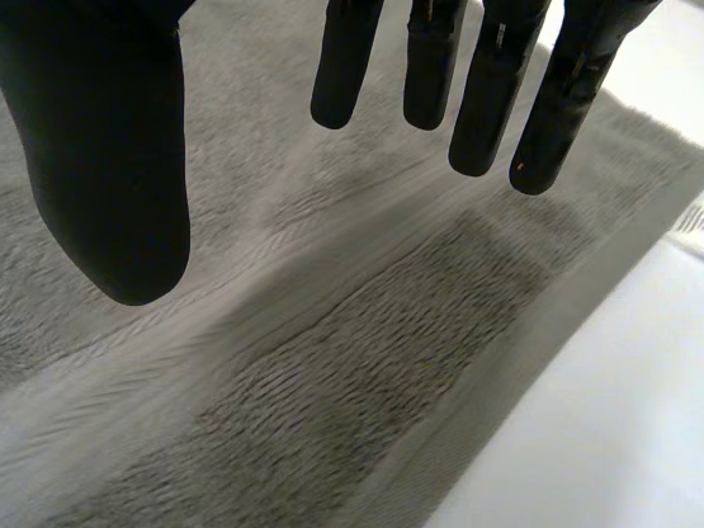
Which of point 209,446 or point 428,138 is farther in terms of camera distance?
point 428,138

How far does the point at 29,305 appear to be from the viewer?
18.9 cm

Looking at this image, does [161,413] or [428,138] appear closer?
[161,413]

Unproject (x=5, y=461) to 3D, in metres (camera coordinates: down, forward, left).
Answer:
(0.061, 0.155, 0.108)

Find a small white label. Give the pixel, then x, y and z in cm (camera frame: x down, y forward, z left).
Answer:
(702, 230), at (-1.8, 26.9, -19.0)

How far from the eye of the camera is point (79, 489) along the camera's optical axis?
6.03 inches

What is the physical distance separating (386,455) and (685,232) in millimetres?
206

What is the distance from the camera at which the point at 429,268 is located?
0.221 m

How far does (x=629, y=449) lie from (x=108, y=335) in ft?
0.650

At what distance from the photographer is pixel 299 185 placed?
0.781ft

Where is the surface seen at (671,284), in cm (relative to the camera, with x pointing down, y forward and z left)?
(1.0, 24.0, -15.4)

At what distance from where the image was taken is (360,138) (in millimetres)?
264

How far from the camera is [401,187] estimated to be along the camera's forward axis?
24.8 cm

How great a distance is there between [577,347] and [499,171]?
10.1 cm

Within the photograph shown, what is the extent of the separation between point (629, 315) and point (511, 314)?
58 mm

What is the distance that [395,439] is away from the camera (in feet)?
0.578

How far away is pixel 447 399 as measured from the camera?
18.8 cm
